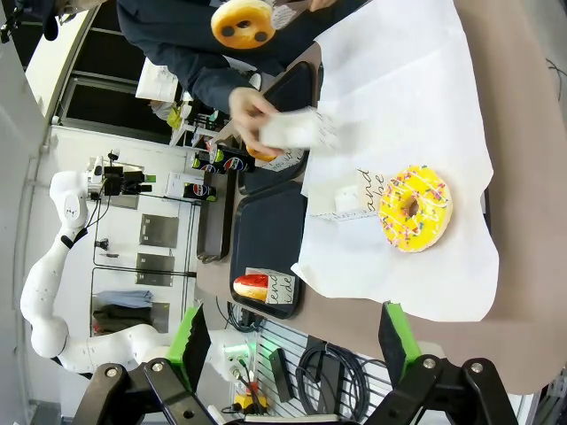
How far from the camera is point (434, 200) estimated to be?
300mm

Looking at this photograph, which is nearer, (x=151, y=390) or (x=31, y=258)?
(x=151, y=390)

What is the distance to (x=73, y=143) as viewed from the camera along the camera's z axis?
3206 millimetres

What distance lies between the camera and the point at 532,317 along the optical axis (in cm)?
22.4

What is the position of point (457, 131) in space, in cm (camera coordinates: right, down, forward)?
(18.8, -9.6, 29.6)

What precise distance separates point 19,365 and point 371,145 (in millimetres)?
4021

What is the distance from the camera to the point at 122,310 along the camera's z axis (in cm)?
337.8

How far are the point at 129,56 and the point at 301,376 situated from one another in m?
4.233

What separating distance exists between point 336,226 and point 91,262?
3.608 metres

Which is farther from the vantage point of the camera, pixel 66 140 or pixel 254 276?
pixel 66 140

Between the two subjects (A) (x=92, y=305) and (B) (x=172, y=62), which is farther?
(A) (x=92, y=305)

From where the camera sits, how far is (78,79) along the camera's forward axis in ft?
10.557

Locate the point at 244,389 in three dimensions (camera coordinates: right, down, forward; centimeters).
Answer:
(-11.3, 55.6, 97.8)

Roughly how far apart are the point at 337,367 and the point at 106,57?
432.3cm

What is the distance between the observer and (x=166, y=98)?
2.140m

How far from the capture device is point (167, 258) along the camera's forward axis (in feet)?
11.916

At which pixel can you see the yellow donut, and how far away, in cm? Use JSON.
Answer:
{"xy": [415, 208], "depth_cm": 32.5}

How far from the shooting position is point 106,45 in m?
3.346
